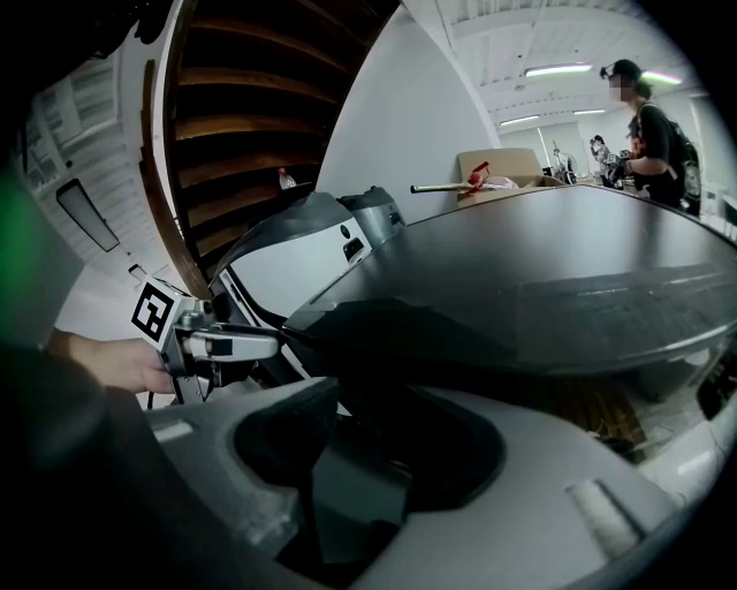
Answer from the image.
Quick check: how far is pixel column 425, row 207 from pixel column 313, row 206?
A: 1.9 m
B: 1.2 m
B
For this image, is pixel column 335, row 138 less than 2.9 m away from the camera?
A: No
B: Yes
B
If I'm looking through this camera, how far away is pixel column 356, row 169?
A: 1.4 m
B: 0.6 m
A
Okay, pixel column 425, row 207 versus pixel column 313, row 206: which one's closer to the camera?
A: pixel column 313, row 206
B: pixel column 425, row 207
A
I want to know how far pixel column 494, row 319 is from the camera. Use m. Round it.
0.1 m
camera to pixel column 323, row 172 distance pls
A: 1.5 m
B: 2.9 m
A
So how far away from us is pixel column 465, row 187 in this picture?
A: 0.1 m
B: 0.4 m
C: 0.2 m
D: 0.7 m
D
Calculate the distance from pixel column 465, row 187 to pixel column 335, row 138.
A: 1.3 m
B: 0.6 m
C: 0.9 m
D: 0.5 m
A
